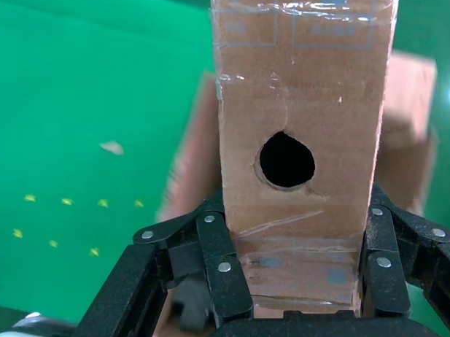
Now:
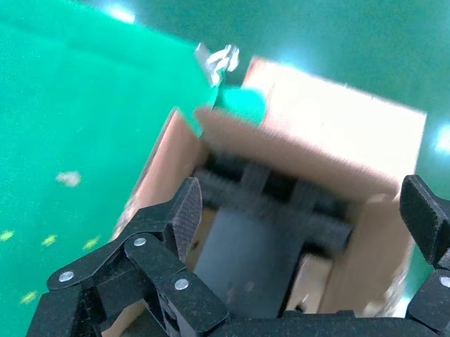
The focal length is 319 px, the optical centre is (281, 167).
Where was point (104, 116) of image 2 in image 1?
[137, 85]
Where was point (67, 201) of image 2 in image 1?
[113, 167]
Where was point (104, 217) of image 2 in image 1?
[148, 179]
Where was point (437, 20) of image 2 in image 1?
out of view
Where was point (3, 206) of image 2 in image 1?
[57, 175]
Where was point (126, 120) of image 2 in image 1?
[158, 88]
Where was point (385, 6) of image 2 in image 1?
out of view
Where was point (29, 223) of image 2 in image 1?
[82, 189]
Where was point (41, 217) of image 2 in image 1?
[92, 183]
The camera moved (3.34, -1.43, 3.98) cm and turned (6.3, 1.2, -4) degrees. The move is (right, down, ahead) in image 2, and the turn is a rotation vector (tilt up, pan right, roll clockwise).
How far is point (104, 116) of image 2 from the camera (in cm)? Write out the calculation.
Match in image 1: (137, 85)
Lens distortion: small
With the camera's turn undone = (137, 85) rotated by (-6.3, -1.2, 4) degrees = (137, 111)
Disparity in x = 137 - 104 = 33 px
Pixels from centre = 137 - 281 = -144 px
Depth = (focal length · move right - pixels from centre · move ahead) / disparity = (319 · 3.34 - (-144) · 3.98) / 33 = (1065.46 - (-573.12)) / 33 = 1638.58 / 33 = 49.7 cm
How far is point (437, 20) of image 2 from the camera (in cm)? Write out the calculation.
Match in image 1: out of view, so can't triangulate
Estimated depth ≈ 53.4 cm
